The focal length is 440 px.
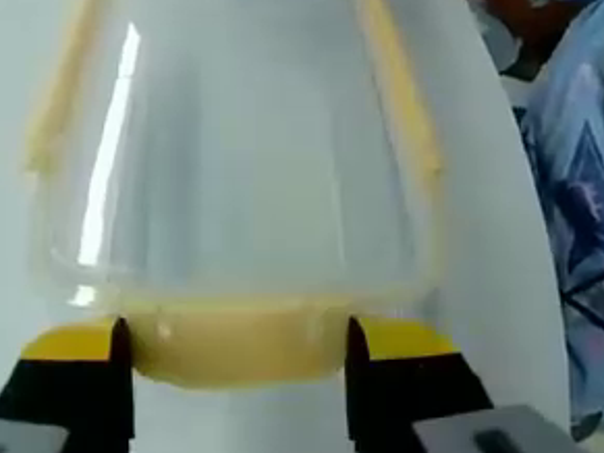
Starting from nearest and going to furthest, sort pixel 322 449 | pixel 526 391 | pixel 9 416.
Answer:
pixel 9 416, pixel 322 449, pixel 526 391

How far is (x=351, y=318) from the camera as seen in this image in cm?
11.5

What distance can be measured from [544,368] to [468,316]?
0.225 feet

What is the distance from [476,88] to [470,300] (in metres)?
0.157

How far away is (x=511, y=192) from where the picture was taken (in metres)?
0.272

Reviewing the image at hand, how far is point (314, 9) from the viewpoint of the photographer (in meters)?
0.245

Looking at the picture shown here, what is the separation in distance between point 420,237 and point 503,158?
0.308ft

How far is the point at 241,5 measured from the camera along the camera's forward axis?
0.783 ft

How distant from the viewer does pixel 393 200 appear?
24.7 cm

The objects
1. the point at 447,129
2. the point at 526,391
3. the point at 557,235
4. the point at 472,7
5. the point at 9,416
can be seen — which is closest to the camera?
the point at 9,416

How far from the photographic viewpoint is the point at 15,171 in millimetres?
224

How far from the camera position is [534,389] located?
22.8 centimetres

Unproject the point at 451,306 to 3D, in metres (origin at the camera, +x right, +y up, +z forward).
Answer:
(0.085, -0.049, 0.240)

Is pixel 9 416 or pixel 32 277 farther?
pixel 32 277

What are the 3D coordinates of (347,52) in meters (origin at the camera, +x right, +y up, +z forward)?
(0.030, 0.103, 0.250)

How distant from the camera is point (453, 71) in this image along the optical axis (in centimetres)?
30.3

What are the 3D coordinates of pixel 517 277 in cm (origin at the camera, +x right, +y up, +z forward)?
(13.5, -3.9, 25.1)

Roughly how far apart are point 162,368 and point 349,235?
0.475 ft

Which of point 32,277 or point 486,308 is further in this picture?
point 486,308

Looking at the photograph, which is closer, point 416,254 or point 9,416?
point 9,416

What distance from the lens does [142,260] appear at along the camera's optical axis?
20.4 centimetres

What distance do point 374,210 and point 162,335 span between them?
15.9 cm

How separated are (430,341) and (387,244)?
143mm
